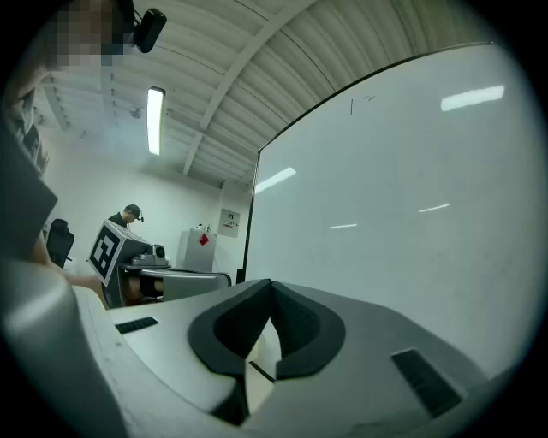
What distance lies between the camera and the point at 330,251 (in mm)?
228

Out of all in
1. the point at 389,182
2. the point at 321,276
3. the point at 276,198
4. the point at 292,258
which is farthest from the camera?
the point at 276,198

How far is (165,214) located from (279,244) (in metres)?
2.539

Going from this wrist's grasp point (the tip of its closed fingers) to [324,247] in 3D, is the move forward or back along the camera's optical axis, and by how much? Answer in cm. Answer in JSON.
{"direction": "forward", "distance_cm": 13.3}

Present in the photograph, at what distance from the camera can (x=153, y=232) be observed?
5.827 feet

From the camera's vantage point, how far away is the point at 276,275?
315 millimetres

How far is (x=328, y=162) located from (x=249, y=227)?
1.085 feet

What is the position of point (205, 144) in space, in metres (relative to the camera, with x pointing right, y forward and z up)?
(-1.092, 1.803, 1.195)

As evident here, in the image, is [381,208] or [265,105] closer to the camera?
[381,208]

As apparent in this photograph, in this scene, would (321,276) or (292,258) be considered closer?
(321,276)

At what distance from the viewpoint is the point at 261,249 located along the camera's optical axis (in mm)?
384

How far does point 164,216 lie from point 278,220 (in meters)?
2.510

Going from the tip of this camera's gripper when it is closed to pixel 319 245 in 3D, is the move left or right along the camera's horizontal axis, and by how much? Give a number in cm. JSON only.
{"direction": "right", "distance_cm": 10.2}

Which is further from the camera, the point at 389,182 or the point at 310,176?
the point at 310,176

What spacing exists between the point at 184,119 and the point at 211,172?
1252 millimetres

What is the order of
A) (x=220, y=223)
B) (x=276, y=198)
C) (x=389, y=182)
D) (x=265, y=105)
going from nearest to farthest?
1. (x=389, y=182)
2. (x=276, y=198)
3. (x=265, y=105)
4. (x=220, y=223)

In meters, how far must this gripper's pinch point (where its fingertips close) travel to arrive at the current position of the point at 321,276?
0.169

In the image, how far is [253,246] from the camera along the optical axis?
42.1cm

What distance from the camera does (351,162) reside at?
233 mm

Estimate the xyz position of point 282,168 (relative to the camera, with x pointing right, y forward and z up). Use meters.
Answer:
(0.035, 0.404, 0.158)

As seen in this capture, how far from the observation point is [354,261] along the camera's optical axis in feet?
0.622

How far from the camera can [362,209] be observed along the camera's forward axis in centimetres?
20.1

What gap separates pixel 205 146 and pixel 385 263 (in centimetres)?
246.8

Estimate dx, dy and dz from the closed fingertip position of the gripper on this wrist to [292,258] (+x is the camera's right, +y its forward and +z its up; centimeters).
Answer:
(5.4, 18.5, -4.3)

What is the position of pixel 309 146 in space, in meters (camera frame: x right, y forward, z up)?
(0.107, 0.336, 0.203)

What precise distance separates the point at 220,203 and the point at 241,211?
496 millimetres

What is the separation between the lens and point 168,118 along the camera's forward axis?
1233 millimetres
